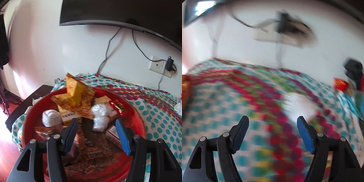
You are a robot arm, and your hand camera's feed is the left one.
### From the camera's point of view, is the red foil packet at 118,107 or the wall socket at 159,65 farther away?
wall socket

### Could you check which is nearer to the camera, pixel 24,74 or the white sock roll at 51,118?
white sock roll at 51,118

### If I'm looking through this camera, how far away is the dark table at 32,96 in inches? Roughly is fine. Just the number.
21

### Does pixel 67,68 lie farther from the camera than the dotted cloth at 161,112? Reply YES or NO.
YES

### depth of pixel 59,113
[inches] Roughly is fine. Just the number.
8

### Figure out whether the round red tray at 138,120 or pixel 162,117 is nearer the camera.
round red tray at 138,120

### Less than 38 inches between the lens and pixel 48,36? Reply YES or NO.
YES

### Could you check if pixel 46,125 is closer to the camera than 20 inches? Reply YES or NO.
YES

